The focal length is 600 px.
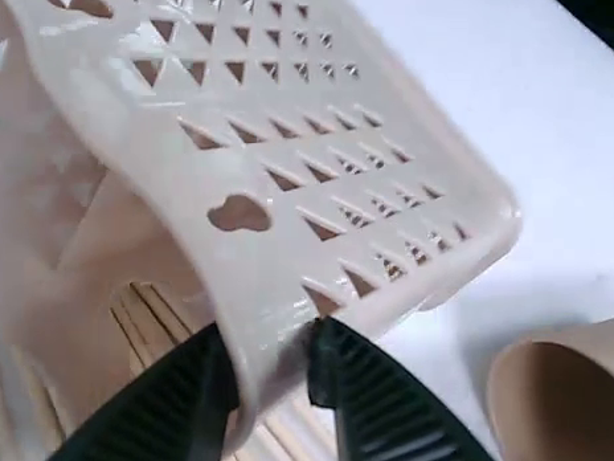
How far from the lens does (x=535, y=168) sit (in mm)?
320

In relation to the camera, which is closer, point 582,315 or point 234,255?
point 234,255

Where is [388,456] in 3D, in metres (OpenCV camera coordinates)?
(0.012, 0.034, 0.088)

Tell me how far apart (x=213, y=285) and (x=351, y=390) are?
3.6 centimetres

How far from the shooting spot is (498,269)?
0.284 metres

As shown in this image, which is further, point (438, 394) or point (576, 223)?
point (576, 223)

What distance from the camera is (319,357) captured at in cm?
11.9

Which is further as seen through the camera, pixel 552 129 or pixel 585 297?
pixel 552 129

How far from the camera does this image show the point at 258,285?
0.130m

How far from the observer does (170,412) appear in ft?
0.323

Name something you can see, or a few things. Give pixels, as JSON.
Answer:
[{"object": "basket", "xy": [274, 127]}]

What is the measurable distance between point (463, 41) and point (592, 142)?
94mm

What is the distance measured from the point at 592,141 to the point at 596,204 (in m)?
0.044

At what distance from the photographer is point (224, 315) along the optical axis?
0.395 ft

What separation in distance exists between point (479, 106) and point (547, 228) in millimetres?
79

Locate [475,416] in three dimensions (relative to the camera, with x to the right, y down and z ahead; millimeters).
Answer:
(71, 78, 246)

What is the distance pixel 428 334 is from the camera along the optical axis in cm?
25.9

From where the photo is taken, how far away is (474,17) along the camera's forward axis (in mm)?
371
